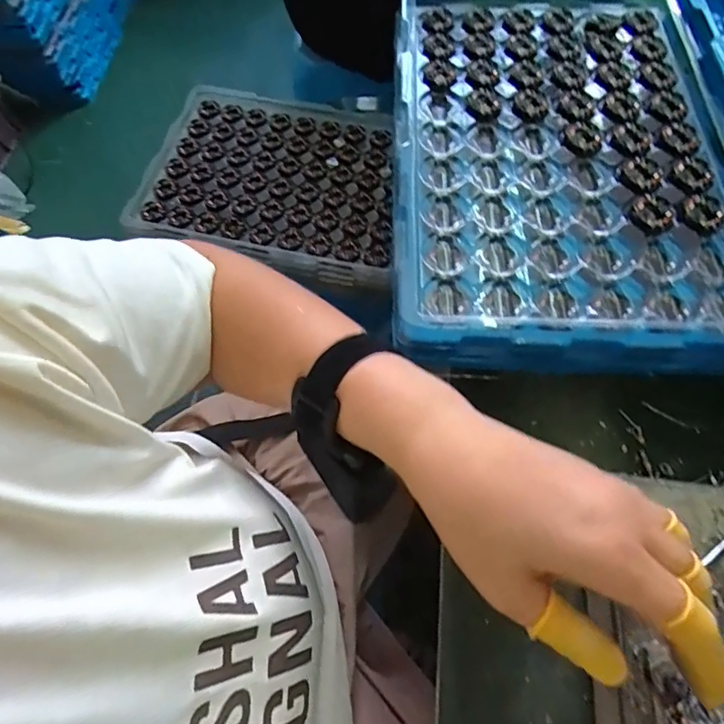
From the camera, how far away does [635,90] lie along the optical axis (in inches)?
15.91

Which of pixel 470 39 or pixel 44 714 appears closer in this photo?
pixel 44 714

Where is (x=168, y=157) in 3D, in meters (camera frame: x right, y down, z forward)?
(-0.275, -0.293, 0.673)

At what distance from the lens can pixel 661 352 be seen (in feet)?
1.115

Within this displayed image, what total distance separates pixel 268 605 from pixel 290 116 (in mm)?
651

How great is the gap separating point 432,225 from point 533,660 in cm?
29.4

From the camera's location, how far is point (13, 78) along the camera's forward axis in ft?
4.641

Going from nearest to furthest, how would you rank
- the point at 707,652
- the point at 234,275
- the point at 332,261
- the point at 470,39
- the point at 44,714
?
the point at 44,714, the point at 707,652, the point at 234,275, the point at 470,39, the point at 332,261

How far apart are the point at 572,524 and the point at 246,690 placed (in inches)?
6.16

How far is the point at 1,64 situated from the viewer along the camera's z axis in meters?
1.359

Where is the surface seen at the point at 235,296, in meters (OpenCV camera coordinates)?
(-0.076, -0.041, 0.298)

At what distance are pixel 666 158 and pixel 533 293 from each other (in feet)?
0.556

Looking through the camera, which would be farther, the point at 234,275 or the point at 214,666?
the point at 234,275

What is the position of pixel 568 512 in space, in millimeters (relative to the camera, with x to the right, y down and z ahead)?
(83, 58, 206)

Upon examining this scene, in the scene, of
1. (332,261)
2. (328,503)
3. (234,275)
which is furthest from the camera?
(332,261)

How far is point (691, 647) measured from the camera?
201 mm

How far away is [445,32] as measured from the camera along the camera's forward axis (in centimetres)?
43.9

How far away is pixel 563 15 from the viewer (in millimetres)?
440

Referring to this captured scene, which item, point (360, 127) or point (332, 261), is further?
point (360, 127)

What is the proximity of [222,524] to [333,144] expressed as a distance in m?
0.582

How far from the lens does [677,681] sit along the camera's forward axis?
269 mm

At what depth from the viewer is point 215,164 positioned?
0.674 m

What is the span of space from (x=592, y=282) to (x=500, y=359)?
89 millimetres
